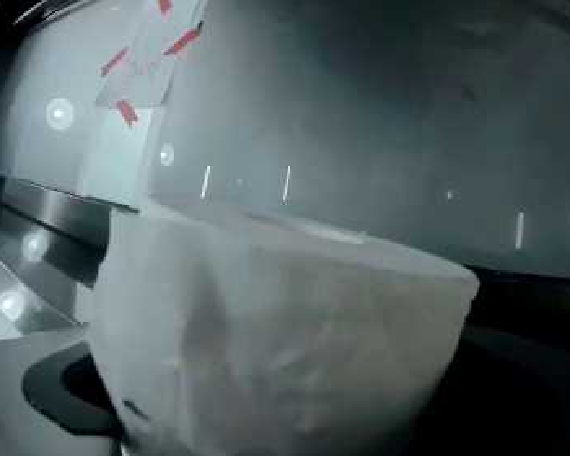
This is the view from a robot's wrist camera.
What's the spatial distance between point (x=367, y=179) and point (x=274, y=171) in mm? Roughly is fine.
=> 144 mm
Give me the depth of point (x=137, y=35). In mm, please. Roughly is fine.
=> 449 mm
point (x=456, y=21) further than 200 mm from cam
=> yep
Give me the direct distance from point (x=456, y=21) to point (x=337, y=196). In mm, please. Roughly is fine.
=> 406 mm
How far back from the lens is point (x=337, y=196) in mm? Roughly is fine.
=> 361 mm
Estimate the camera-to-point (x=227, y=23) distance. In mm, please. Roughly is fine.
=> 397 mm
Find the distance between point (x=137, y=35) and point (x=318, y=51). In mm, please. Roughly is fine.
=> 473 mm
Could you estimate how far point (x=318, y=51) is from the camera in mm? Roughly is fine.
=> 361 mm
